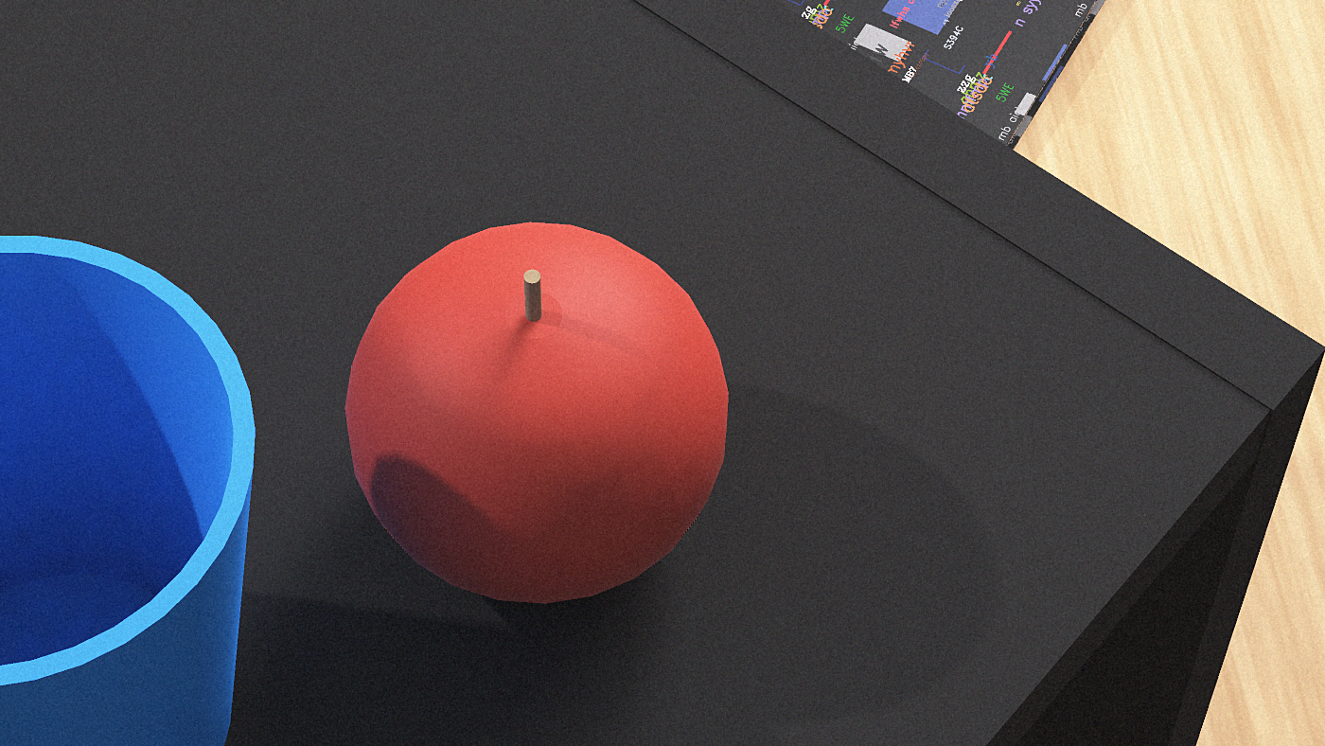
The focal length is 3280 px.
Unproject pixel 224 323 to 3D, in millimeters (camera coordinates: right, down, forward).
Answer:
(-75, -8, 558)

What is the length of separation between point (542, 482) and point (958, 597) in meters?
0.08

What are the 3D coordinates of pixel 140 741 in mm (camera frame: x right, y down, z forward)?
(-75, 53, 470)

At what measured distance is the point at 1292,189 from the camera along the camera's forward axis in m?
0.96

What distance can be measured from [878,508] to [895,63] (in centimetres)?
44.8

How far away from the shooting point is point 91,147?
578 mm

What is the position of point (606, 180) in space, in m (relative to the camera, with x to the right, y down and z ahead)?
(-0.010, -0.034, 0.576)

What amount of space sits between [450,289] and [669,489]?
0.04 m

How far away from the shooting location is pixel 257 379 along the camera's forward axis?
0.55 metres

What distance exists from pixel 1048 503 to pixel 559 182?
10.4 cm

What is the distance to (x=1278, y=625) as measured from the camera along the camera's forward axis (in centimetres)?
88.3

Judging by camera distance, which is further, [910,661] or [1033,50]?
[1033,50]

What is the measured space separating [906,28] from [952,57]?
1.7cm

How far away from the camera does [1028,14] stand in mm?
983

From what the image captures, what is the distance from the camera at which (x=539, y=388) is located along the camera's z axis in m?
0.49

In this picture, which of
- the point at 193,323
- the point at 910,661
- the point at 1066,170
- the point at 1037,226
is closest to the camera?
the point at 193,323

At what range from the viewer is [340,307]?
560 mm

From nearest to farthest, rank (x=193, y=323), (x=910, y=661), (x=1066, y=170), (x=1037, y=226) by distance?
(x=193, y=323)
(x=910, y=661)
(x=1037, y=226)
(x=1066, y=170)

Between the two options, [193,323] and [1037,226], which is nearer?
[193,323]

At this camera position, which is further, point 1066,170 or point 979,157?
point 1066,170

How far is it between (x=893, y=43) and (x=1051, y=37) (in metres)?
0.05

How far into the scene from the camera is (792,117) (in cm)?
58.4

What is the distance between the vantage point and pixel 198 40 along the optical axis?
1.941 ft
